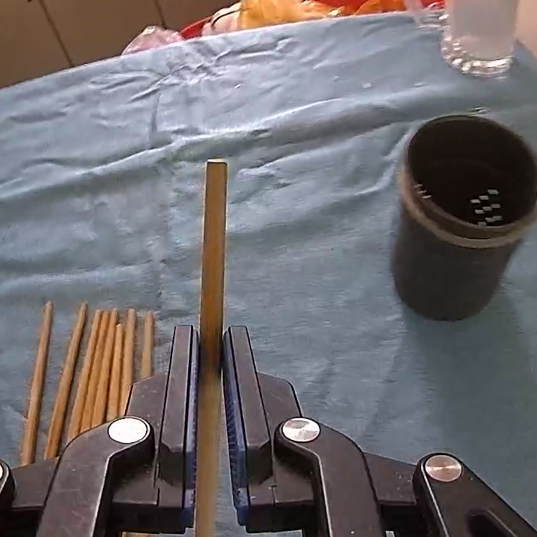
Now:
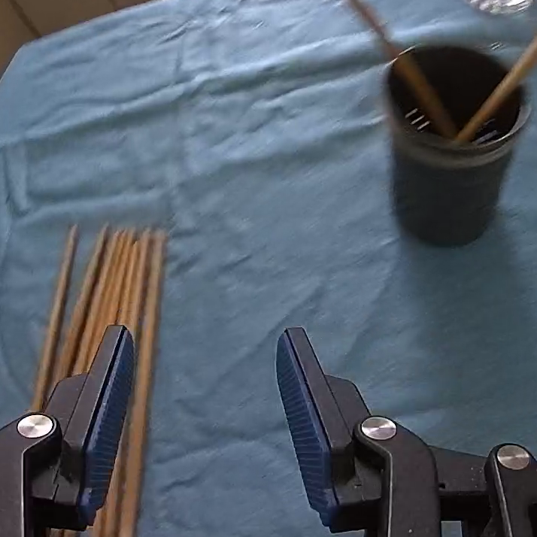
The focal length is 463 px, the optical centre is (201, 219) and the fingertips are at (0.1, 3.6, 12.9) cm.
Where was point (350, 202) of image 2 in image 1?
[351, 279]
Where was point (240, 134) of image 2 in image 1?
[227, 204]
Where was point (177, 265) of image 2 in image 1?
[168, 349]
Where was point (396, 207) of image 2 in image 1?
[399, 283]
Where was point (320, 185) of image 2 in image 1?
[318, 261]
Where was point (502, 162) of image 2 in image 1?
[517, 240]
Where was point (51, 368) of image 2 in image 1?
[33, 460]
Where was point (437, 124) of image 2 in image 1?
[450, 200]
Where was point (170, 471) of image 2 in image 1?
out of view
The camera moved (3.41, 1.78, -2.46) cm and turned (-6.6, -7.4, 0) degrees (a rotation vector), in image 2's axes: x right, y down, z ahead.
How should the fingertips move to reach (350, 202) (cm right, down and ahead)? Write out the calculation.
Match in image 1: (351, 279)
Lens distortion: small
Without the rotation = (351, 279) rotated by (6.6, 7.4, 0) degrees = (419, 227)
Disparity in x = 419 - 350 = 69 px
Pixels from centre = 419 - 201 = 218 px
Depth = (focal length * move right - pixels from centre * move ahead) / disparity = (463 * 3.41 - 218 * (-2.46)) / 69 = (1578.83 - (-536.28)) / 69 = 2115.11 / 69 = 30.7 cm
Right of the camera ~ 10.3 cm
Down from the camera ~ -1.2 cm
Offset = (right, down, depth) - fingertips = (10.3, -1.2, 30.7) - (0.1, 3.6, 12.9) = (10.2, -4.8, 17.8) cm
If I closed now, would that point be between the fingertips? no
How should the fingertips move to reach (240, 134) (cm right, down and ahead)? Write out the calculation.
Match in image 1: (227, 204)
Lens distortion: small
Without the rotation = (227, 204) rotated by (6.6, 7.4, 0) degrees = (288, 149)
Disparity in x = 288 - 240 = 48 px
Pixels from centre = 288 - 201 = 87 px
Depth = (focal length * move right - pixels from centre * move ahead) / disparity = (463 * 3.41 - 87 * (-2.46)) / 48 = (1578.83 - (-214.02)) / 48 = 1792.85 / 48 = 37.4 cm
Right of the camera ~ 3.2 cm
Down from the camera ~ -7.0 cm
Offset = (right, down, depth) - fingertips = (3.2, -7.0, 37.4) - (0.1, 3.6, 12.9) = (3.1, -10.6, 24.5) cm
If I closed now, would that point be between the fingertips? no
